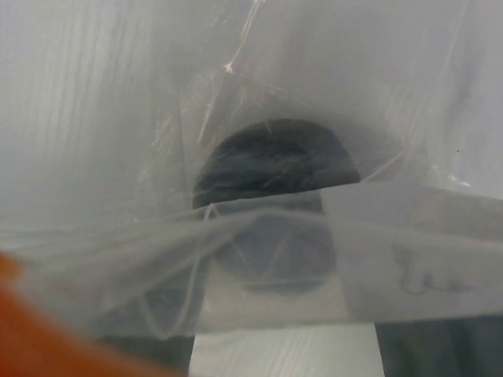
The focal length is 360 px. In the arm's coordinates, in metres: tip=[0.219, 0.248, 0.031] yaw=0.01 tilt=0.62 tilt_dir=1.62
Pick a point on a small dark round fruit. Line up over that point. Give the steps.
Small dark round fruit: at (275, 152)
Where the gripper would land: (288, 212)
Offset right in the picture ≈ -0.006 m
Offset up in the picture ≈ 0.028 m
Picture right, in the arm's axes = (cos(yaw), sin(yaw)) = (cos(0.01), sin(0.01)) = (1.000, 0.010)
Picture up, in the arm's axes = (-sin(yaw), cos(yaw)) = (-0.010, 1.000)
Move = offset right * picture right + offset up * picture up = -0.006 * (1.000, 0.010) + 0.028 * (-0.010, 1.000) = (-0.006, 0.028) m
Goal = tip + move = (0.219, 0.248) + (-0.006, 0.028) = (0.213, 0.276) m
Length of the move = sqrt((-0.006)^2 + 0.028^2) = 0.029 m
Already lined up (within 0.02 m)? 0.029 >= 0.02, so no
